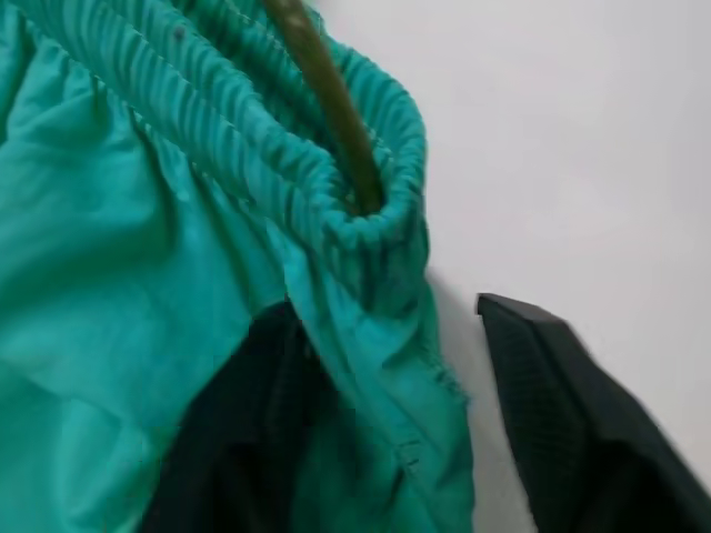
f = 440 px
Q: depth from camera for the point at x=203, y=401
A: It's 6.5 cm away.
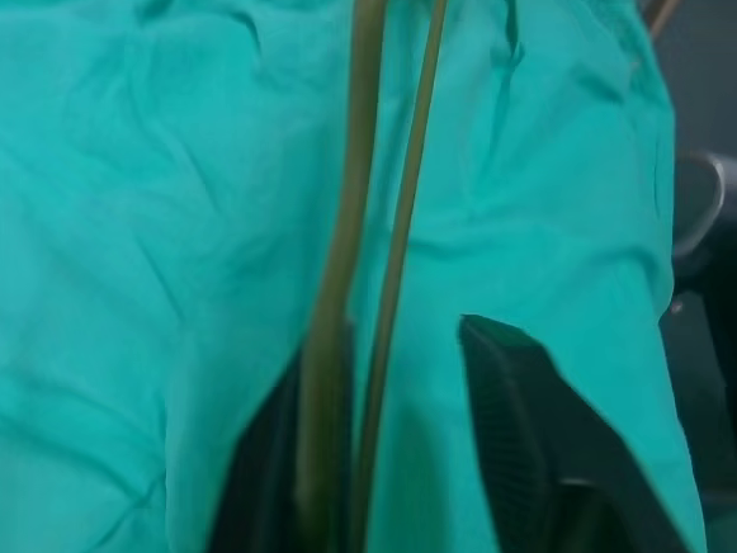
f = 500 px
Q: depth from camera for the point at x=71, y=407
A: It's 15.2 cm away.
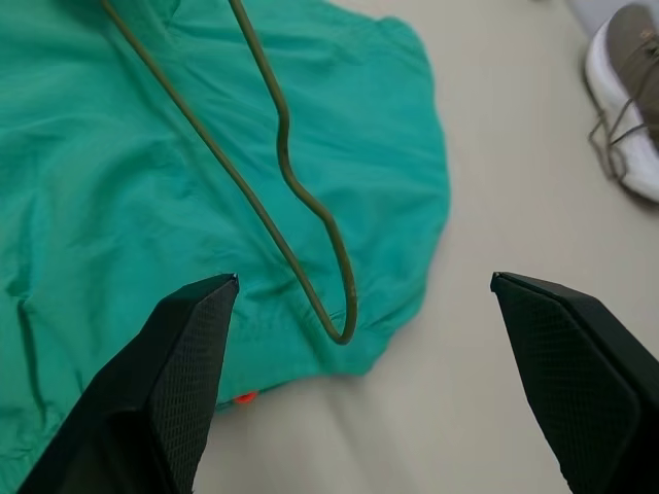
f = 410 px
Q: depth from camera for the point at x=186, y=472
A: It's 6.7 cm away.
